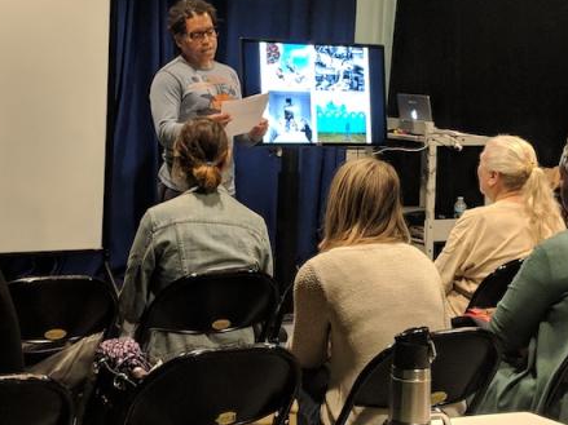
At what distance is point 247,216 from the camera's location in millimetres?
3673

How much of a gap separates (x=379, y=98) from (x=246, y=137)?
1.09 metres

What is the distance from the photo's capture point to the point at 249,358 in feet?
8.27

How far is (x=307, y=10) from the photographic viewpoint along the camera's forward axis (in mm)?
6910

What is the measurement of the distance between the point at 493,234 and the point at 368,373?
1.34 meters

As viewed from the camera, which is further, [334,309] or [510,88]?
[510,88]

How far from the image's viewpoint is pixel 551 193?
406cm

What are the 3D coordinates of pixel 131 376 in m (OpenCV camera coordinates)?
(-0.36, 0.38, 2.68)

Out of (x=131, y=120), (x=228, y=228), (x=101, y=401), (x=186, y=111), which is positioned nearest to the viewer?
(x=101, y=401)

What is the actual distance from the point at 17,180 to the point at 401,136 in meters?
2.22

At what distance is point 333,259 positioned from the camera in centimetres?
294

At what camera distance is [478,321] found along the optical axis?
3.54 meters

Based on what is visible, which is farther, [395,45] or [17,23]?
[395,45]

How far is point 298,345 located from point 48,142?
3.10 metres

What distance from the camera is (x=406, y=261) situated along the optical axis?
301 centimetres

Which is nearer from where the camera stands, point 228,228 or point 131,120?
point 228,228

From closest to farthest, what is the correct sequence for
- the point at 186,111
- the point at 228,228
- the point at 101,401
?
the point at 101,401 < the point at 228,228 < the point at 186,111

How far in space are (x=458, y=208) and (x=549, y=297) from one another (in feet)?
13.0

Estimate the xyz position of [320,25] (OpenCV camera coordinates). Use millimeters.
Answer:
(220, -1137, 6935)

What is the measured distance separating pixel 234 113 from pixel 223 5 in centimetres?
170

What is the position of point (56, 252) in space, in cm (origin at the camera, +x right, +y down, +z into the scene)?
(-117, 21, 586)

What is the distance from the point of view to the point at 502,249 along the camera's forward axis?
154 inches

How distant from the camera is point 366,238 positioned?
10.00 ft
